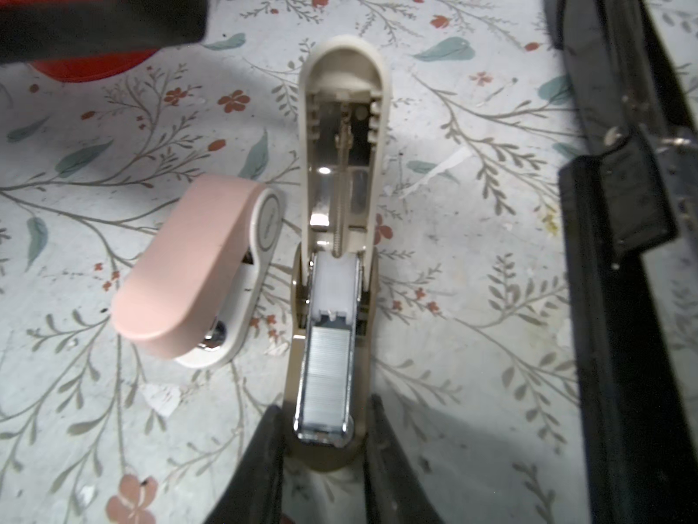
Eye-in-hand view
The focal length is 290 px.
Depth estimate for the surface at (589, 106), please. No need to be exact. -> 13cm
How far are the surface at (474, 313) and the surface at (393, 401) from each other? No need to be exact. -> 4cm
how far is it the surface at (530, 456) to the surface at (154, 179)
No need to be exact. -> 18cm
